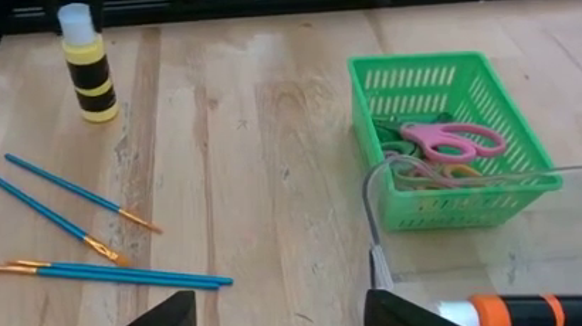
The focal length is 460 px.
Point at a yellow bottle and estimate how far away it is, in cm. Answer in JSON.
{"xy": [83, 41], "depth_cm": 36.9}
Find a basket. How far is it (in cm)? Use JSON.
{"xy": [410, 87], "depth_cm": 39.5}
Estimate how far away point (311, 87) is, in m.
0.45
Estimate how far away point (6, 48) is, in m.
0.51
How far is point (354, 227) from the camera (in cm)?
34.6
